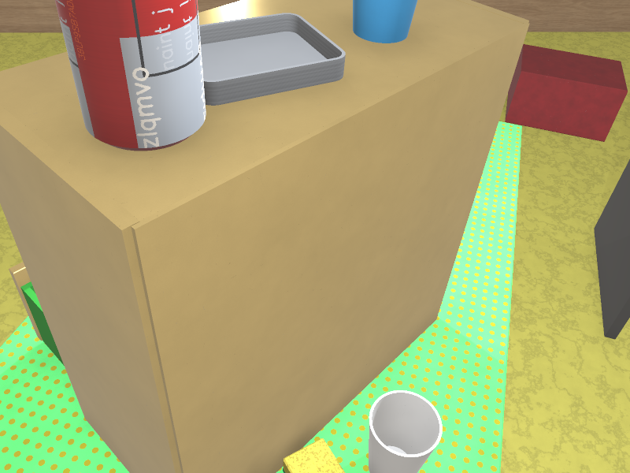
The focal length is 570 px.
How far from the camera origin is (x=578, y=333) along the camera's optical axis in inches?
80.51

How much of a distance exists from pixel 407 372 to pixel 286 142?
511mm

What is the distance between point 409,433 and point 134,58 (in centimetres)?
54.5

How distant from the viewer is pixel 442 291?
82.5 centimetres

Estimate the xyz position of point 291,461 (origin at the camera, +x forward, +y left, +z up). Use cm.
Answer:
(66.6, 2.7, -26.2)

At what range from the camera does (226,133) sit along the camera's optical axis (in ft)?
1.275

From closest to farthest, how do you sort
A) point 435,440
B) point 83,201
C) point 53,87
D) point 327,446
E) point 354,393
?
point 83,201 < point 53,87 < point 435,440 < point 327,446 < point 354,393

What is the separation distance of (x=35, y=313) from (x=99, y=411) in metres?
0.185

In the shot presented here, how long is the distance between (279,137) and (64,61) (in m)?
0.197

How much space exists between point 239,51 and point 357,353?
1.244 feet

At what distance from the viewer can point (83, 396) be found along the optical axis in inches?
25.63

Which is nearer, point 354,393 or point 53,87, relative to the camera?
point 53,87

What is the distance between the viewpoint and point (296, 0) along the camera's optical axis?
1.898ft

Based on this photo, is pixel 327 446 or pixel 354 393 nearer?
pixel 327 446

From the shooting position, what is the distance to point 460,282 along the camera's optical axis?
0.939m

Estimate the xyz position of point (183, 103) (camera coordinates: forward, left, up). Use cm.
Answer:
(35.5, 8.1, 8.2)

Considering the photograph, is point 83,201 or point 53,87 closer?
point 83,201

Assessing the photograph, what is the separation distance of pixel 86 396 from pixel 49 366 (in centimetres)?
17.1

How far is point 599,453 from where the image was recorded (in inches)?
67.09

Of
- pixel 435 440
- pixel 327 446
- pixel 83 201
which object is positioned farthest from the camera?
pixel 327 446

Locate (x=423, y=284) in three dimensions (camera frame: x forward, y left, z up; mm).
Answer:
(741, -140, -63)

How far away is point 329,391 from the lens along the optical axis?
0.680 metres

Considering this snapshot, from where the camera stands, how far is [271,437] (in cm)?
61.7
